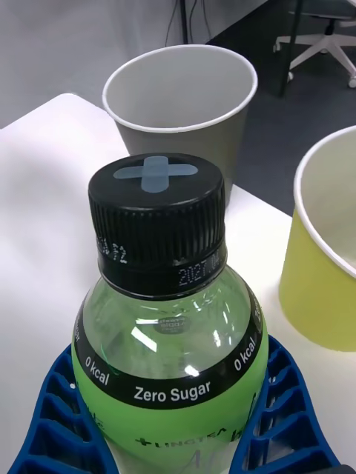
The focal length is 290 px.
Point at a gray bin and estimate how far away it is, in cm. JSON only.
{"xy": [182, 110], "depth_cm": 52.3}
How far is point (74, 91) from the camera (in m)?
1.72
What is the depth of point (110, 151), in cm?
67.7
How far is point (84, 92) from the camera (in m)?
1.78
